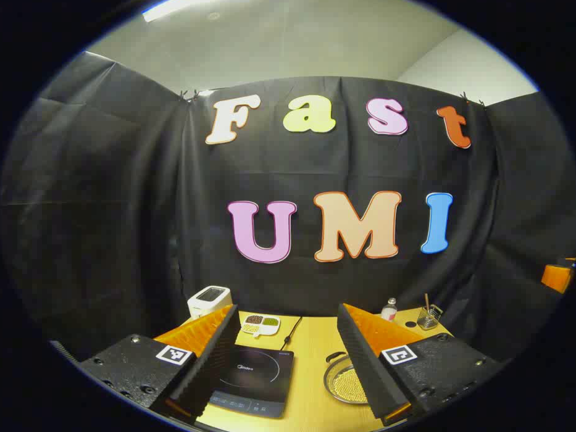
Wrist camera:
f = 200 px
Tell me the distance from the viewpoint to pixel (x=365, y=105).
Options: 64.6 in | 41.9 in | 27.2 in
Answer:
27.2 in
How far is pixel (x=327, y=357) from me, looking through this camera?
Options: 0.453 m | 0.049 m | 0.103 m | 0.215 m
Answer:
0.453 m
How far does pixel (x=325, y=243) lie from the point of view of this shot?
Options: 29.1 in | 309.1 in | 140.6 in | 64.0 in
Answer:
29.1 in
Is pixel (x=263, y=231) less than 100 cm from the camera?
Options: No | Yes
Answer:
Yes
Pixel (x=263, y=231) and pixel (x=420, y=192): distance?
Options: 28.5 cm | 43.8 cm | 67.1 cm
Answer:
67.1 cm
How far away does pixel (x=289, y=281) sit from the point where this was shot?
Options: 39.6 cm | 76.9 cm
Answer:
76.9 cm
